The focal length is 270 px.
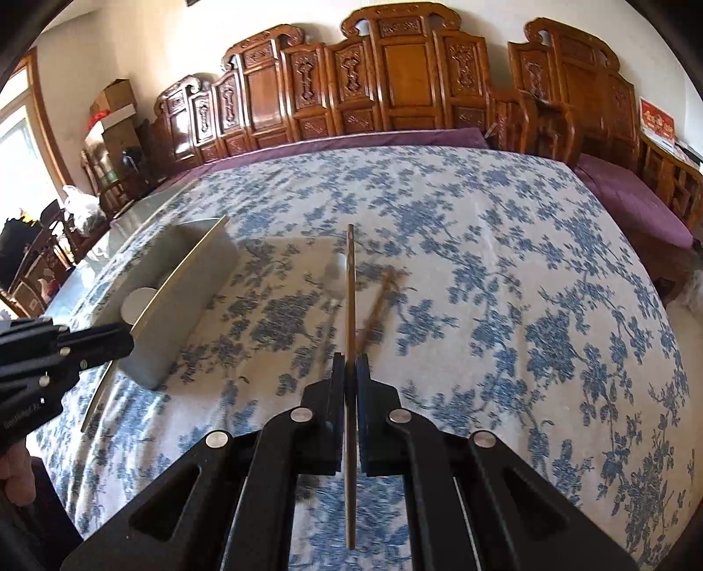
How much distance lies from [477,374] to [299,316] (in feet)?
0.511

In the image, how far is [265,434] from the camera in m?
0.068

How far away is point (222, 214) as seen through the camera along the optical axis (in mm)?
431

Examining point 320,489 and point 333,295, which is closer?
point 320,489

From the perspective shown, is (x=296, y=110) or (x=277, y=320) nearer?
(x=277, y=320)

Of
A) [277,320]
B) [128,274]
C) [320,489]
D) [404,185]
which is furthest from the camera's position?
[404,185]

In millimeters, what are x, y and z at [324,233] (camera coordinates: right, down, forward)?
(-31, -75, 319)

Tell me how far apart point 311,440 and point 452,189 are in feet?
1.228

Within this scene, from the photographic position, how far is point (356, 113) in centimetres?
100.3

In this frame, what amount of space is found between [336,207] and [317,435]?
330mm

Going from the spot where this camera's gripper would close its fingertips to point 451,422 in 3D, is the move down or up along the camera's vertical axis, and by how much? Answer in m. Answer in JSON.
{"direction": "down", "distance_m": 0.045}

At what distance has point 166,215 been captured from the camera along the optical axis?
0.527m

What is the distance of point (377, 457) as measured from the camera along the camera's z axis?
67 mm

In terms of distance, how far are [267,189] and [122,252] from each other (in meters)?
0.393

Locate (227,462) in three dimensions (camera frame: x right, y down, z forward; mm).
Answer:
(-34, 46, 59)

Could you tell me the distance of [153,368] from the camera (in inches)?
7.84

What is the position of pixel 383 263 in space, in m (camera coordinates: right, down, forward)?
(0.034, -0.033, 0.266)

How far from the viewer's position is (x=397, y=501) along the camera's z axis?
0.126m

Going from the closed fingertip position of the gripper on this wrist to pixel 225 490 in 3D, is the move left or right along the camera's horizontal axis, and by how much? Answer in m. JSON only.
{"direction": "left", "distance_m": 0.034}

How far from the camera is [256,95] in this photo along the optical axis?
3.449ft

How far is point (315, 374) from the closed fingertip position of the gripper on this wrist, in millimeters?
76

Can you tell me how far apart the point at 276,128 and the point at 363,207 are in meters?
1.144

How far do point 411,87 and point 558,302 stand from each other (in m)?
1.110

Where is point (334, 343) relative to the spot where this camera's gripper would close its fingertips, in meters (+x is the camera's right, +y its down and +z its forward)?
(-0.014, 0.001, 0.083)

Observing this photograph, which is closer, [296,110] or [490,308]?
[490,308]

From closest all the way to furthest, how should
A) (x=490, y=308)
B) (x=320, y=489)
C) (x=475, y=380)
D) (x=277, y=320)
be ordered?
(x=320, y=489) < (x=475, y=380) < (x=490, y=308) < (x=277, y=320)

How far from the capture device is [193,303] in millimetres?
250
